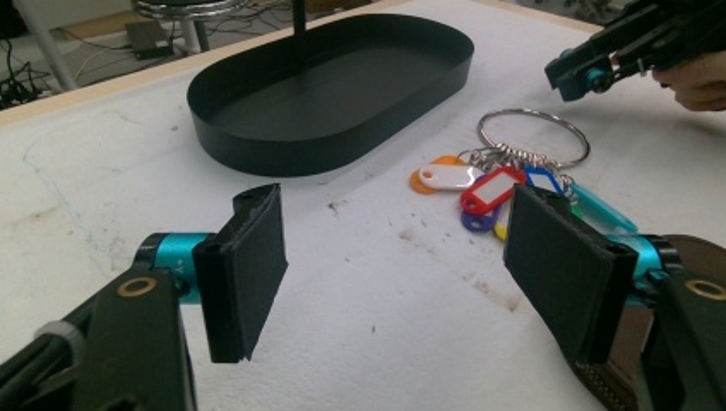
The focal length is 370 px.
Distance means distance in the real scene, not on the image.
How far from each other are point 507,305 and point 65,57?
2360 millimetres

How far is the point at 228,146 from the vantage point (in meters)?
0.250

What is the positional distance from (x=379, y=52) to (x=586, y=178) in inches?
10.22

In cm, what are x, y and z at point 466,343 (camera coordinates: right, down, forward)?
(4.9, 6.6, 17.6)

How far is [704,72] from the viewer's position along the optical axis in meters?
0.283

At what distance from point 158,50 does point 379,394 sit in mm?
2150

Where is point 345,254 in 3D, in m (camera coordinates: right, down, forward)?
(-0.010, 0.028, 0.212)

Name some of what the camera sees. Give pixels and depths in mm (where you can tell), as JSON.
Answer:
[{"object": "ring", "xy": [533, 136]}, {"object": "tags", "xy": [488, 189], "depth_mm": 242}]

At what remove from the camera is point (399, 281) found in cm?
20.0

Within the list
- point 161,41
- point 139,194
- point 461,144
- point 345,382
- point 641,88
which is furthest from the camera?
point 161,41

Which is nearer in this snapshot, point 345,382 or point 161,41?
point 345,382

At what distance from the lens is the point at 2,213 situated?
225 millimetres

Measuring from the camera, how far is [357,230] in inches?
8.90

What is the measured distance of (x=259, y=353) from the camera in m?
0.169

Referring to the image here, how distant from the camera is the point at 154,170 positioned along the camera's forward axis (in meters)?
0.259

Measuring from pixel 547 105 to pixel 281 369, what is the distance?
1.071ft

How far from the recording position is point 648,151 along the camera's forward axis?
300 mm

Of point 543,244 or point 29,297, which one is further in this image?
point 29,297
